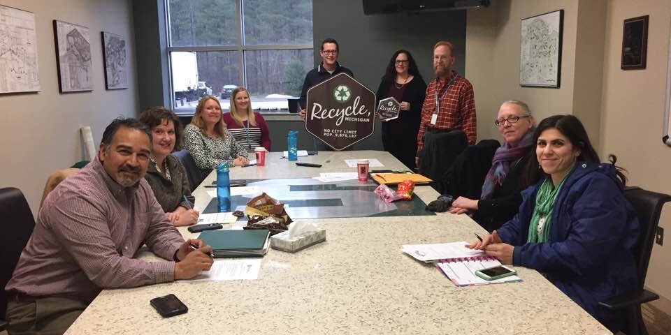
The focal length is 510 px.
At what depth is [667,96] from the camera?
2.78m

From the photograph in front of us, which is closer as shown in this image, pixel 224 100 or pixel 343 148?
pixel 343 148

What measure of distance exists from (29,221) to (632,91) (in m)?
3.27

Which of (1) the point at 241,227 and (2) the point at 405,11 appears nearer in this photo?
(1) the point at 241,227

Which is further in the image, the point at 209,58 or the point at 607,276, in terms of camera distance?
the point at 209,58

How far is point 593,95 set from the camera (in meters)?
3.46

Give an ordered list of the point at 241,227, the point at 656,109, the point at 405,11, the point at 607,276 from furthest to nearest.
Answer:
the point at 405,11, the point at 656,109, the point at 241,227, the point at 607,276

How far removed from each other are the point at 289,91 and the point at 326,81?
241cm

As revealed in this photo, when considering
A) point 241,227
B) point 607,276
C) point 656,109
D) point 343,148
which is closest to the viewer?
point 607,276

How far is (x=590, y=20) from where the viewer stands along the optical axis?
11.3 feet

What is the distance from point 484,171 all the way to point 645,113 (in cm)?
104

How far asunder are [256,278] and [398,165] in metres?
2.14

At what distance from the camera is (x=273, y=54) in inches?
241

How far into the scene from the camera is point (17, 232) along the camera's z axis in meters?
1.85

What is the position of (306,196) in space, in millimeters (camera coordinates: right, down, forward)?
(-148, 148, 2586)

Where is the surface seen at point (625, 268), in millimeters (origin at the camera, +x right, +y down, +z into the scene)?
(942, 327, 1647)

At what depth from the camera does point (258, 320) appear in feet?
4.08

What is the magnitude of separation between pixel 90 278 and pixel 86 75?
3.68 metres

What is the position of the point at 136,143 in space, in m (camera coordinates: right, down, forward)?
(-0.65, -0.08, 1.65)

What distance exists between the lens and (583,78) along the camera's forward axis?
3.47 meters

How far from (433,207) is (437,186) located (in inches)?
37.6

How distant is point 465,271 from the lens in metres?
1.53

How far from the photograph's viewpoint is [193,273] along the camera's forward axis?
1499mm
